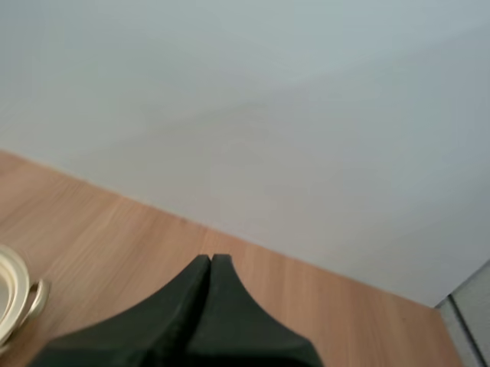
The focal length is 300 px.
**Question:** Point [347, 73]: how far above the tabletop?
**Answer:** It's 34.7 centimetres up.

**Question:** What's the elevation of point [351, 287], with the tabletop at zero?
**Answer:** Its height is 0.0 centimetres.

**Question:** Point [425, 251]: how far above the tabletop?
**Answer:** It's 12.2 centimetres up.

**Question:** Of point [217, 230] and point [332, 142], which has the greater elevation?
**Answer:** Point [332, 142] is higher.

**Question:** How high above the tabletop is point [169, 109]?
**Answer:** Its height is 20.7 centimetres.

